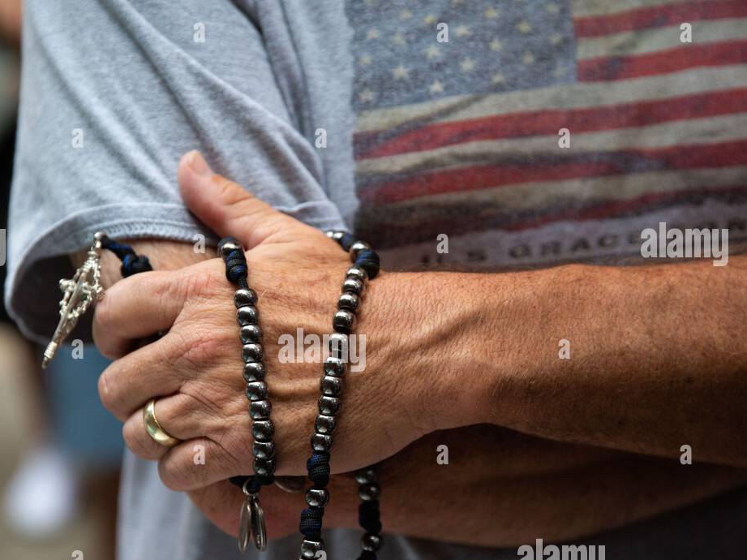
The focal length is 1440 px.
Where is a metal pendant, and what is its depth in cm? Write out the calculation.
Position in the image: (76, 297)
Opposite edges: (45, 368), (104, 234)
Size in pixels = sqrt((104 - 45)^2 + (368 - 234)^2) = 146 px
True size: about 6.5 cm
Depth = focal length * true size / size in pixels = 1440 * 6.5 / 146 = 64.1 cm
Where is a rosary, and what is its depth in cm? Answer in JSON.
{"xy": [264, 424], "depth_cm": 60.7}
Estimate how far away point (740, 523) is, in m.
0.722
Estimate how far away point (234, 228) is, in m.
0.629
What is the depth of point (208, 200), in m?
0.627
